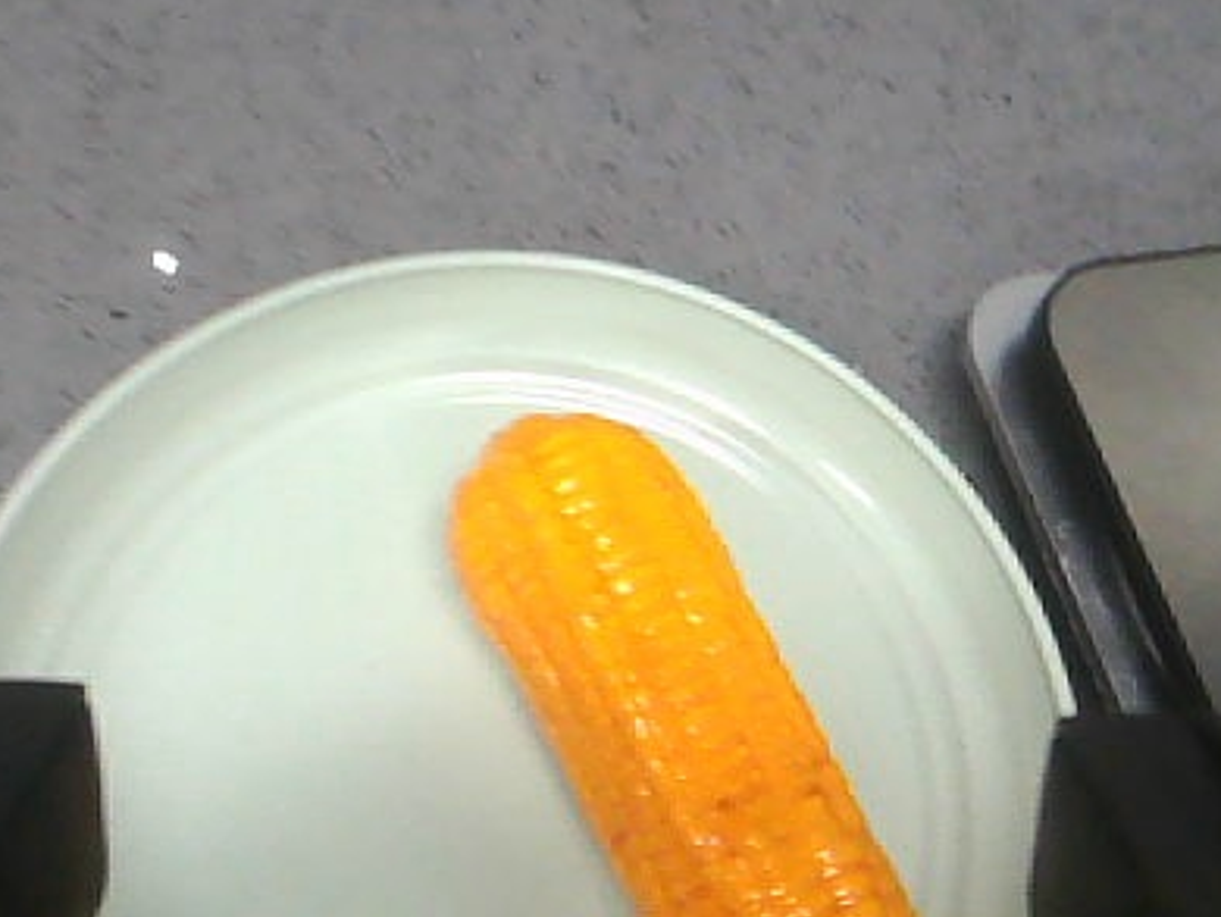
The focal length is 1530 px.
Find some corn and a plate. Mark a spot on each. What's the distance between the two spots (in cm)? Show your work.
Corn: at (696, 768), depth ≈ 24.8 cm
Plate: at (242, 834), depth ≈ 26.6 cm
Offset in the image plane ≈ 7.9 cm
Depth offset = 26.6 - 24.8 = 1.8 cm
Straight-line distance = √(offset in the image plane² + depth offset²) = √(7.9² + 1.8²) = 8.1 cm
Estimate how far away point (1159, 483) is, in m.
0.30
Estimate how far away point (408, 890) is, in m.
0.27
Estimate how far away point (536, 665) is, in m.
0.26
